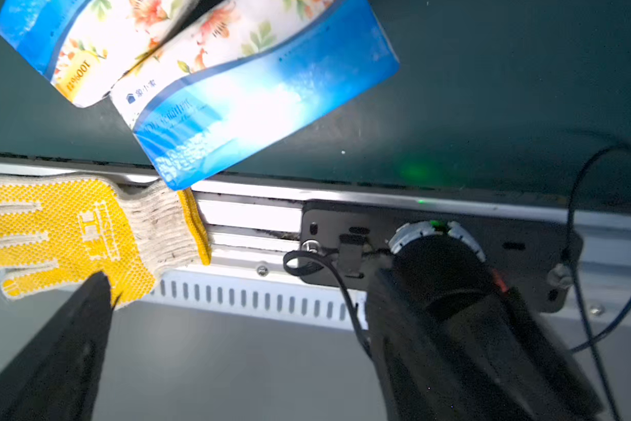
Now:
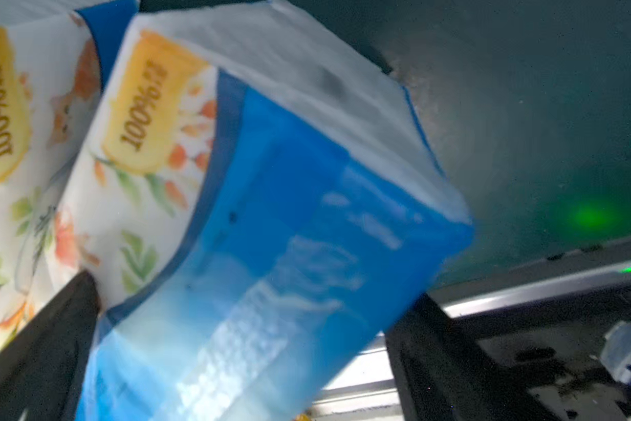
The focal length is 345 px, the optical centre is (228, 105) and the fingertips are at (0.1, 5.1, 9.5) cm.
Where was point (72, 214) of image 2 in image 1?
[237, 5]
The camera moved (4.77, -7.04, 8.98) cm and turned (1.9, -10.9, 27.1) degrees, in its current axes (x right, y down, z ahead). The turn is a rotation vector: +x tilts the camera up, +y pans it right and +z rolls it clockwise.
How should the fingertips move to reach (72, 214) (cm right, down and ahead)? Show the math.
Same point in image 1: (237, 5)
Lens distortion: small, but non-square pixels can throw off triangulation
Depth ≈ 8.7 cm
Right of the camera ≈ -3.9 cm
Down from the camera ≈ 2.6 cm
Offset = (right, down, depth) - fingertips = (-3.9, 2.6, 8.7) - (0.1, 5.1, 9.5) = (-4.0, -2.5, -0.8) cm
If I closed now, would that point be between the fingertips? no
